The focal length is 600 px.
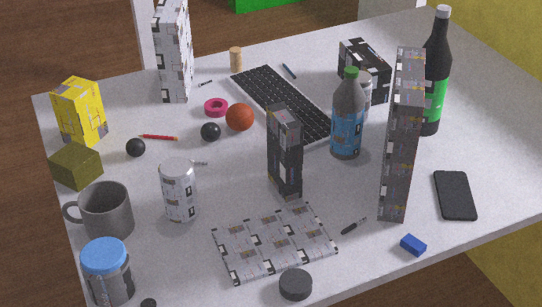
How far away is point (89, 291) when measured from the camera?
100.4 centimetres

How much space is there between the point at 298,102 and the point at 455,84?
0.42 meters

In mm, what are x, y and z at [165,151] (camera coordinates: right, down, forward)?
(-236, -5, 1345)

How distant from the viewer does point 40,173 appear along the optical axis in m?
2.44

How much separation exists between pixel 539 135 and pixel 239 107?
0.69m

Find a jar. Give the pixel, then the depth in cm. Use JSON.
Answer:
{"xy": [108, 272], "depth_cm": 96.2}

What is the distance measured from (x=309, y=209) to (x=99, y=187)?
408 millimetres

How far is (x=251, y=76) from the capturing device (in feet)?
5.08

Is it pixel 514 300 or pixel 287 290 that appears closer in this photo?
pixel 287 290

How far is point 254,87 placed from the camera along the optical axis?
150.9 centimetres

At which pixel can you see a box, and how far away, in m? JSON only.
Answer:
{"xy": [367, 63], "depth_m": 1.434}

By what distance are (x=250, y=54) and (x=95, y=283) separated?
878 millimetres

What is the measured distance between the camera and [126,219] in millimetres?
1125

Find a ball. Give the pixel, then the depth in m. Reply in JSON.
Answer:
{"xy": [210, 132], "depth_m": 1.336}

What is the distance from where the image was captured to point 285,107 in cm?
114.9

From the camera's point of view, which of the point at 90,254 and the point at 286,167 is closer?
the point at 90,254

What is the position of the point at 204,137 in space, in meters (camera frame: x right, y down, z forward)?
(-0.148, -0.035, 1.344)

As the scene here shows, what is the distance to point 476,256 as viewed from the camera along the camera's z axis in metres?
2.02

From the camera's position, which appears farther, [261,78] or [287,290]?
[261,78]

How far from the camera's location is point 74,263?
81.57 inches
